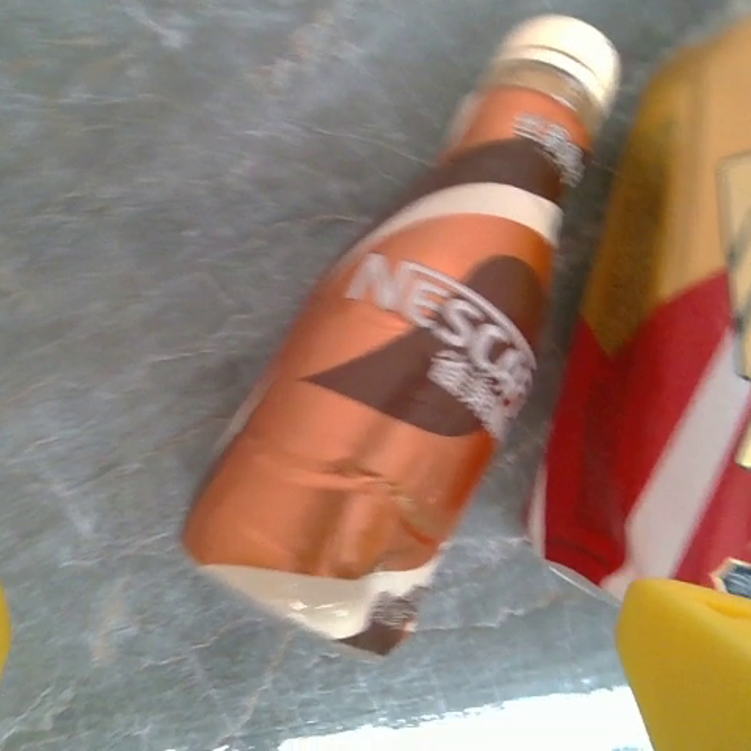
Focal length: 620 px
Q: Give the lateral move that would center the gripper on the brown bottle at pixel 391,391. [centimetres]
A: 1.5 cm to the right
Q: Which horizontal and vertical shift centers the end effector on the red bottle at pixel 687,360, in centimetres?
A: 8.1 cm to the right and 1.7 cm up
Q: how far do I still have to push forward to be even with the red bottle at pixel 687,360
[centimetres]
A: Approximately 5.3 cm
